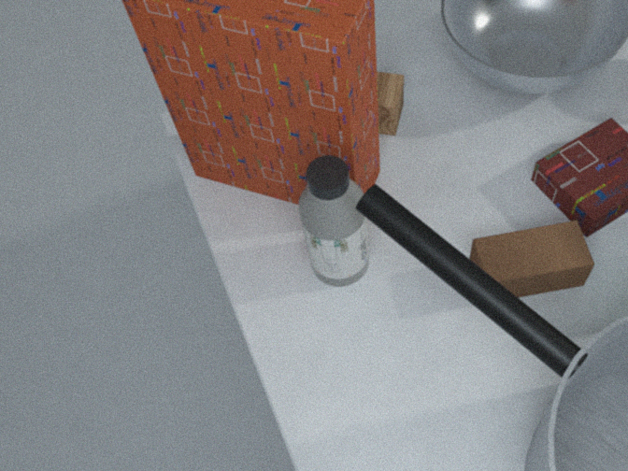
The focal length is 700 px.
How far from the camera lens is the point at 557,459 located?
500 millimetres

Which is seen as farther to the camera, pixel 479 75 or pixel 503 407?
pixel 479 75

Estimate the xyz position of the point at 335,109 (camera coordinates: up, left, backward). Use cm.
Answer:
(8.9, -1.6, -49.9)

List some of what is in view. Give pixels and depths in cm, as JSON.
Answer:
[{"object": "box", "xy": [535, 258], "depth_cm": 54.4}, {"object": "bottle", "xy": [334, 222], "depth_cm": 51.0}]

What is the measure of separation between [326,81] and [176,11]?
11.1 centimetres

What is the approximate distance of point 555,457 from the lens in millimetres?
500

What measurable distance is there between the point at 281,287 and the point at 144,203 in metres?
1.005

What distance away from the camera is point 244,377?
1.312 metres

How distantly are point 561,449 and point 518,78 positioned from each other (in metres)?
0.310

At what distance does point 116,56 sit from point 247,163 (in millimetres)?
1303

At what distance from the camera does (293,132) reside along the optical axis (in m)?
0.542

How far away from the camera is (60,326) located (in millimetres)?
1405

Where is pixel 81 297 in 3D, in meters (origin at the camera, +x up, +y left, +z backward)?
(-0.125, 0.467, -1.433)

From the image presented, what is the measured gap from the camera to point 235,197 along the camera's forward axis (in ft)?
2.130

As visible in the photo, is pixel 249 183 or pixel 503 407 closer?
pixel 503 407

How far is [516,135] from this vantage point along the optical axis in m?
0.653

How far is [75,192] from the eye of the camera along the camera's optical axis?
1.571m
